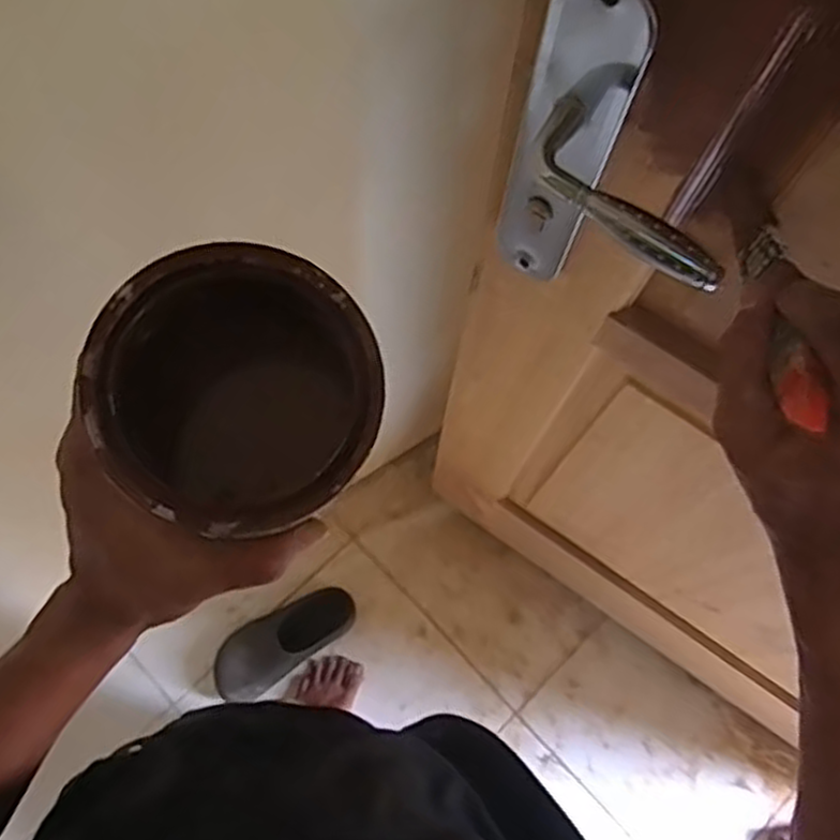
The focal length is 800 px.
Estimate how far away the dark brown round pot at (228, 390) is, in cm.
31.7
